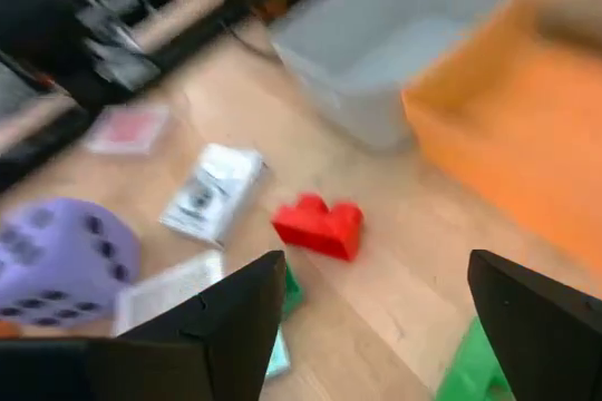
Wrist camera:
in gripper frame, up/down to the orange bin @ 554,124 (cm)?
Up by 1.4 centimetres
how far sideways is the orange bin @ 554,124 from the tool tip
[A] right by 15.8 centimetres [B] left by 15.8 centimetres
A
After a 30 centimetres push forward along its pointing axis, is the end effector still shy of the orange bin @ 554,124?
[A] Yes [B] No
B
